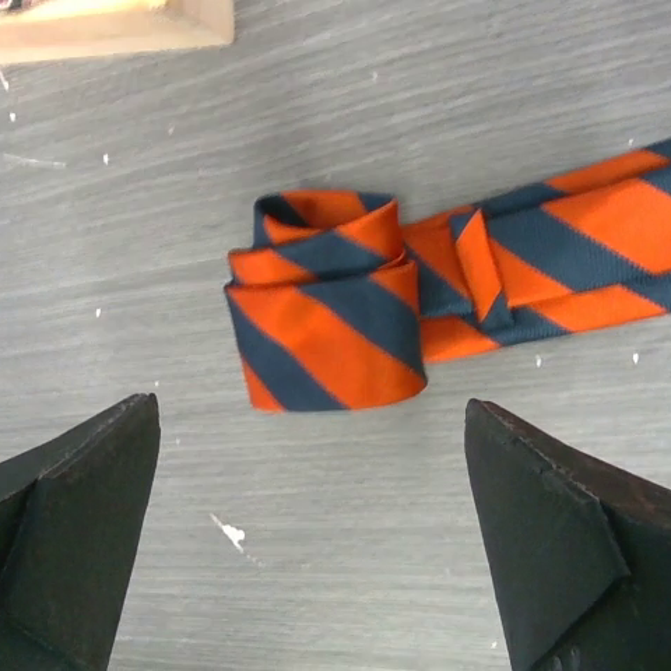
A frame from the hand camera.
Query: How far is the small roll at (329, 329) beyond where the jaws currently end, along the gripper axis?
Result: about 5.6cm
